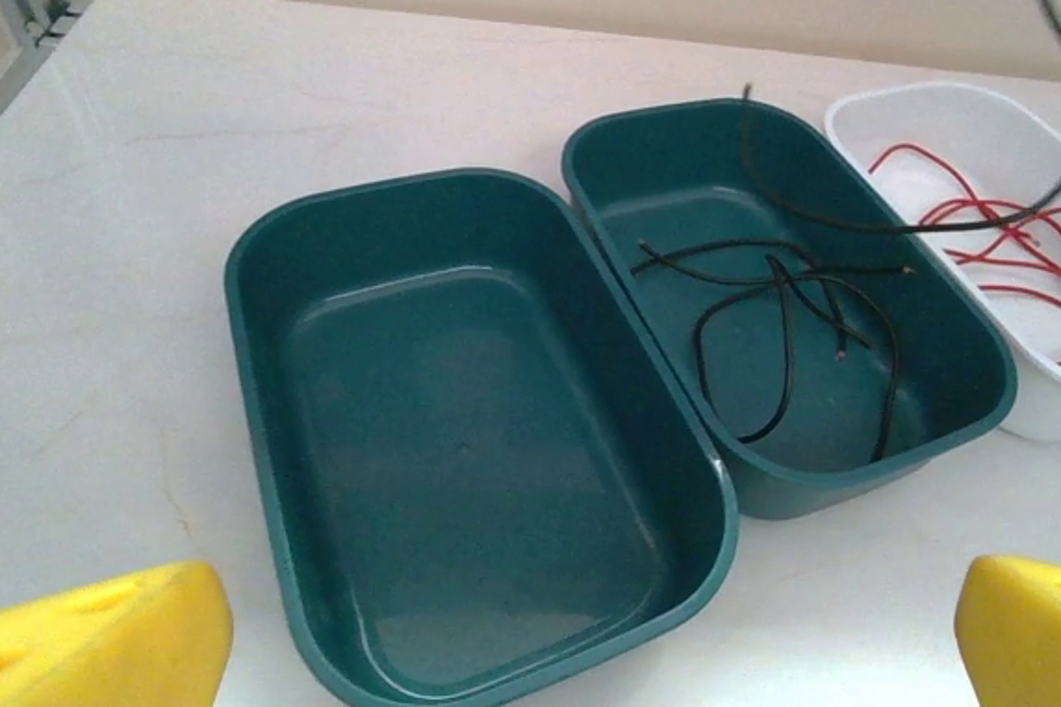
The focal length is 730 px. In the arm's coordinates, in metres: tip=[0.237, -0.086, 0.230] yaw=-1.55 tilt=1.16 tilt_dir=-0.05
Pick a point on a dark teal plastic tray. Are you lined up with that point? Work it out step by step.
Dark teal plastic tray: pixel (264, 281)
Spot straight below the gripper: below the picture
Offset right in the picture ≈ -0.126 m
Offset up in the picture ≈ 0.203 m
Picture right, in the arm's axes = (cos(yaw), sin(yaw)) = (cos(-1.55), sin(-1.55)) = (0.021, -1.000)
Picture up, in the arm's axes = (-sin(yaw), cos(yaw)) = (1.000, 0.021)
Move = offset right × picture right + offset up × picture up = -0.126 × (0.021, -1.000) + 0.203 × (1.000, 0.021) = (0.200, 0.130) m
Goal = tip + move = (0.237, -0.086) + (0.200, 0.130) = (0.437, 0.044) m
Length of the move = √(0.200² + 0.130²) = 0.239 m
Lined up (within 0.02 m)? 0.239 ≥ 0.02, so no
